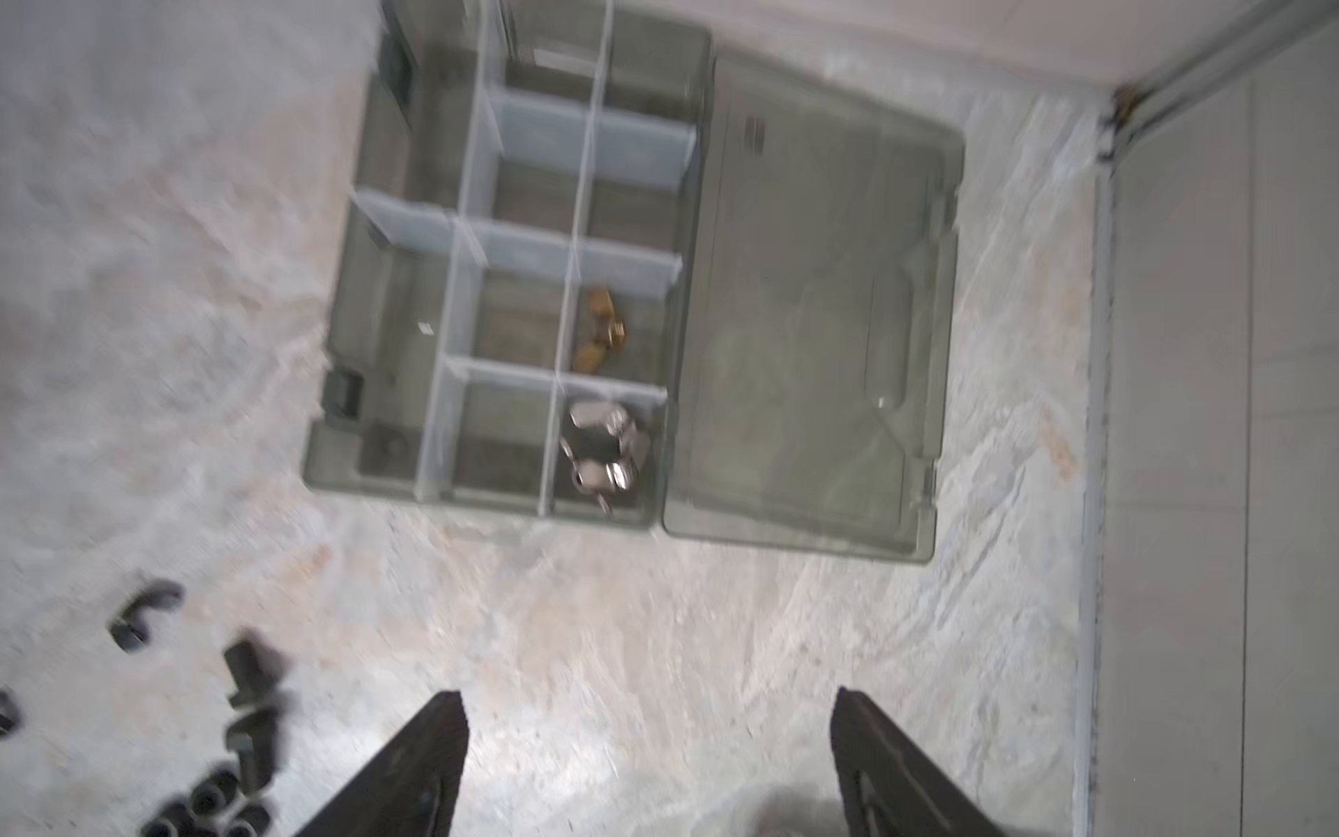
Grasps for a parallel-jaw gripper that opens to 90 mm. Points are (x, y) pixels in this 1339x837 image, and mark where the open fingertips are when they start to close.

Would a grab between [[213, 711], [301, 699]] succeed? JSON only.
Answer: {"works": true}

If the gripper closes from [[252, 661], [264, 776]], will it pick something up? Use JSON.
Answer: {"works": false, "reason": "too_narrow"}

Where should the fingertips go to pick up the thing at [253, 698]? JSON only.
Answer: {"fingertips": [[229, 713], [289, 721]]}

